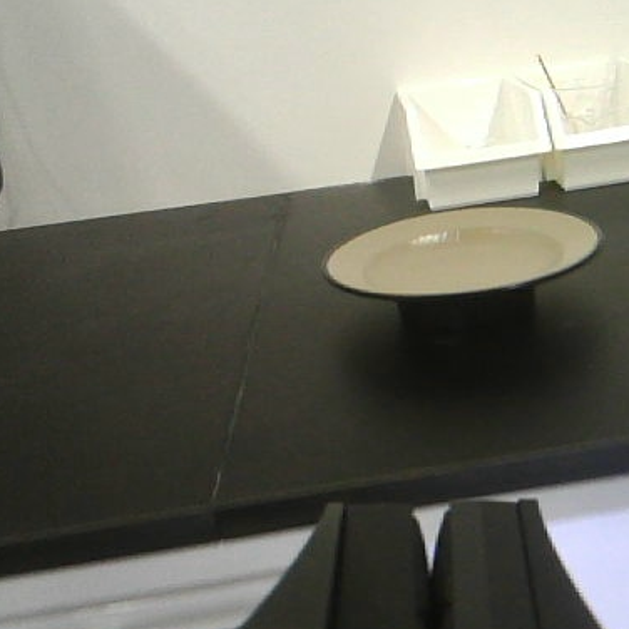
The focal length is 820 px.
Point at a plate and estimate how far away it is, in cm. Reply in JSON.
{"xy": [469, 251], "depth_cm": 70.1}
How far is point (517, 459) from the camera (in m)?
0.463
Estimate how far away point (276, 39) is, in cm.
107.3
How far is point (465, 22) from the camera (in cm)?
108.7
